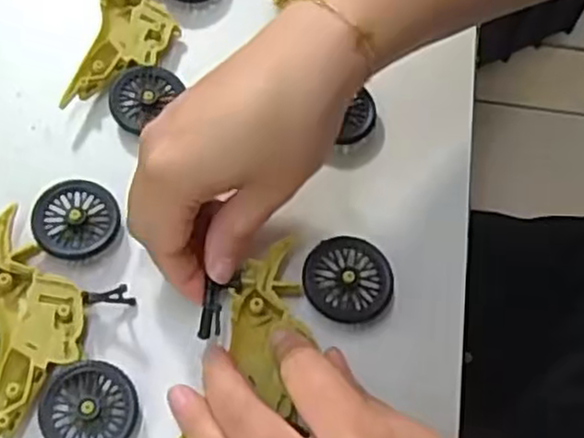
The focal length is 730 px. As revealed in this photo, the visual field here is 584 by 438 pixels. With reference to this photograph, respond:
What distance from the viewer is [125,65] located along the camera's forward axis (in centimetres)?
36.1

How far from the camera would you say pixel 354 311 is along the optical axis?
0.31 meters

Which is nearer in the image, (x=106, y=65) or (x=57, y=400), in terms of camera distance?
(x=57, y=400)

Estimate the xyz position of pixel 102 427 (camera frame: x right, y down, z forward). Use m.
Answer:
(-0.075, 0.082, 0.288)

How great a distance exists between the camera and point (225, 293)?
31.1cm

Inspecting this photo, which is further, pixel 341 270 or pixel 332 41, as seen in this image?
pixel 341 270

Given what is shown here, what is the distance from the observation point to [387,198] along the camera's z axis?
1.154 ft

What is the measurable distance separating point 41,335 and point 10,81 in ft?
0.47

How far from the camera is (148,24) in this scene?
0.37 meters

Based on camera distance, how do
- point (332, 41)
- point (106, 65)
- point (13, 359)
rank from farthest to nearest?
point (106, 65), point (13, 359), point (332, 41)

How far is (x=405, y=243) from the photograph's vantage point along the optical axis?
34.4 cm

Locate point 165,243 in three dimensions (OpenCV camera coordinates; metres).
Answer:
(-0.050, 0.010, 0.287)

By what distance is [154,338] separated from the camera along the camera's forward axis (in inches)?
12.40

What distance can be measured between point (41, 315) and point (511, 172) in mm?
474

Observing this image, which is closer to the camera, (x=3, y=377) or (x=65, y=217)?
(x=3, y=377)

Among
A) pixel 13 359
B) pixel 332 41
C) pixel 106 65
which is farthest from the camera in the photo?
pixel 106 65

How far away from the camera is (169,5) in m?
0.38

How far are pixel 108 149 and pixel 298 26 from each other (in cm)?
12.3

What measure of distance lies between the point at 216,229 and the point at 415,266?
97mm

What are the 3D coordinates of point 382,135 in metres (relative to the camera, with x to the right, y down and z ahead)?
(0.045, -0.042, 0.364)

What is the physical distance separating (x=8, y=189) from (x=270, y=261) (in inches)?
5.15

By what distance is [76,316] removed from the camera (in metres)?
0.30

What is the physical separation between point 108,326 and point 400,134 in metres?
0.17
